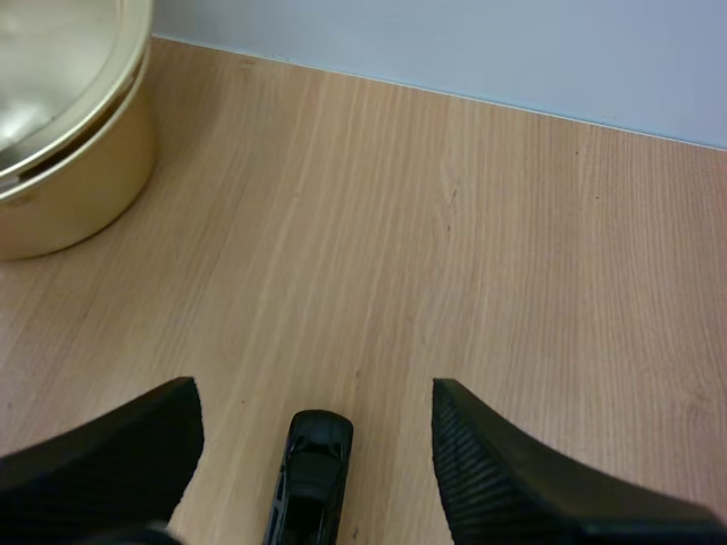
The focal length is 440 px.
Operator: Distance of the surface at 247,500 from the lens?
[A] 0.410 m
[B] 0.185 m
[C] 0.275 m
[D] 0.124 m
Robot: [B] 0.185 m
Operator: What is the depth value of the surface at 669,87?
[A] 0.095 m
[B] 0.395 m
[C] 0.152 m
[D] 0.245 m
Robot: [D] 0.245 m
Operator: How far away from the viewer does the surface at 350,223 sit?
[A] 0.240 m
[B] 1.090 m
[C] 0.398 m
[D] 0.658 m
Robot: [A] 0.240 m
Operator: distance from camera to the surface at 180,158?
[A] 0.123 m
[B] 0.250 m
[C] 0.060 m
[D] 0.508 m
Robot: [B] 0.250 m
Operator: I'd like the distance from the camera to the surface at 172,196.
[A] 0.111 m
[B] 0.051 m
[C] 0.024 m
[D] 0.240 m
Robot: [D] 0.240 m
